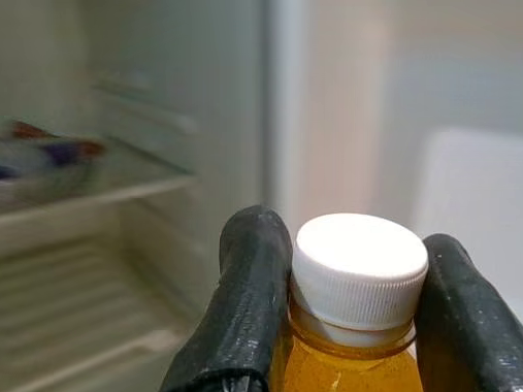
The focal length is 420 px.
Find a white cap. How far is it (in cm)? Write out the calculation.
Pixel: (360, 265)
Edge pixels: (292, 271), (421, 288)
Apparent span = sqrt((421 - 292)^2 + (288 - 271)^2) = 130 px
Physical span ≈ 2.5 cm
Distance = focal length * physical span / apparent span = 420 * 2.5 / 130 = 8.1 cm
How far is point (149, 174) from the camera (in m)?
0.40
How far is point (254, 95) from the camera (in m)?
0.29
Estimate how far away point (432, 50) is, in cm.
22.2
